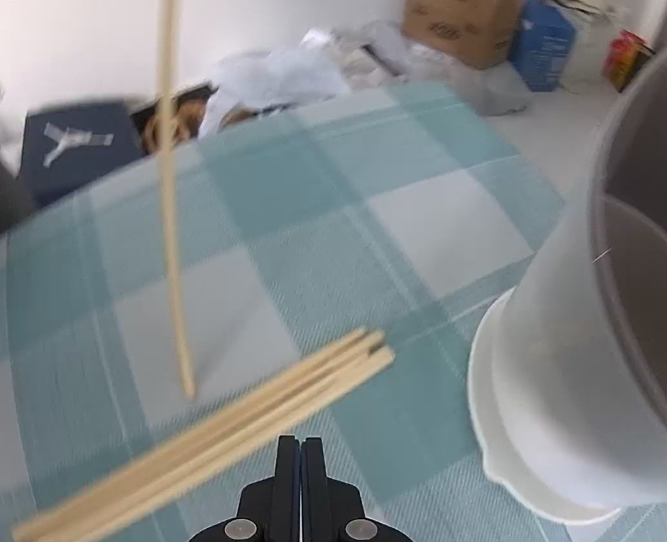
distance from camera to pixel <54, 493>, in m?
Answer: Approximately 0.127 metres.
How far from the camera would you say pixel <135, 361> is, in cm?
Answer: Estimated at 16.5 centimetres.
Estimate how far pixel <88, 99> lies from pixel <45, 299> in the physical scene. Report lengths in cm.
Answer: 86.4 centimetres
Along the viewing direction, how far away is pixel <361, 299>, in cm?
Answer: Pixel <361, 299> sits about 18.9 centimetres away.
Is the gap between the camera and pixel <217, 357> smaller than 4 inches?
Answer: No.
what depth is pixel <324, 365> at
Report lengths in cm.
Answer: About 16.9 centimetres from the camera.
